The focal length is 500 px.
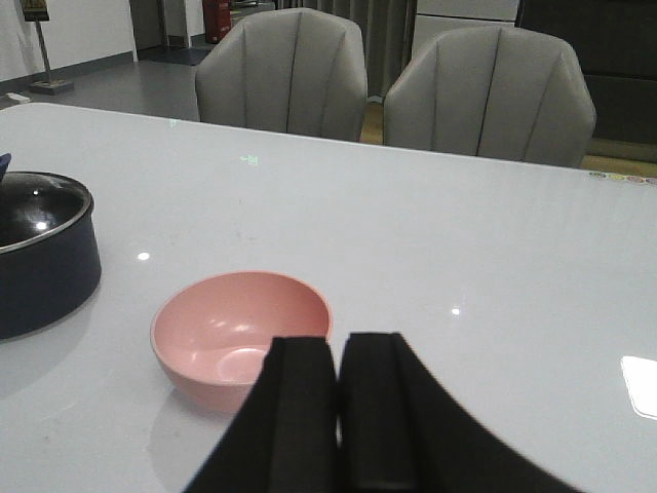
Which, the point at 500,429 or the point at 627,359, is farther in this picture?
the point at 627,359

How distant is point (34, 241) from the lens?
16.29 inches

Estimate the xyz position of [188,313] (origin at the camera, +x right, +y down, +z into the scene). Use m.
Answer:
(-0.112, 0.065, 0.416)

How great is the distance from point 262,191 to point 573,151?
2.471 feet

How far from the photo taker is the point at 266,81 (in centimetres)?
141.0

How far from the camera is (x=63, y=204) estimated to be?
53.9 centimetres

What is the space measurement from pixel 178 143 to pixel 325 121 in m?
0.56

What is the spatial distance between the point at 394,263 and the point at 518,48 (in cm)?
87.5

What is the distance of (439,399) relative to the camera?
0.09 meters

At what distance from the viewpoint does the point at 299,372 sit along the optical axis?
97 millimetres

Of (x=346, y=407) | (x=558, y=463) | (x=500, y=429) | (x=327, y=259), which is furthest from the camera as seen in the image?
(x=327, y=259)

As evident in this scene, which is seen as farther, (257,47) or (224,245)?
(257,47)

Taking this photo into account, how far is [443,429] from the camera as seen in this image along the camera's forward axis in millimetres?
77

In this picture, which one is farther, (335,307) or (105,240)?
(105,240)

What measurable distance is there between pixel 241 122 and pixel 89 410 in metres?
1.15

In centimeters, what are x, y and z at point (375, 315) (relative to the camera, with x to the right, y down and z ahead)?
(4.9, 7.9, 49.1)

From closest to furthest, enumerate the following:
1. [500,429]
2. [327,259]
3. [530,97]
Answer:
1. [500,429]
2. [327,259]
3. [530,97]

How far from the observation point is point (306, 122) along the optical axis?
141.3 centimetres

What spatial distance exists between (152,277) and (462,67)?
99.4 cm

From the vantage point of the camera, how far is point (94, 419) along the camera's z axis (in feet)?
1.22

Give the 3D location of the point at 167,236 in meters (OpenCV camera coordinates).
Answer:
(-0.189, 0.002, 0.609)

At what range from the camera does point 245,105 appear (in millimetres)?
1428

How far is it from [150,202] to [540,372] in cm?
51.7
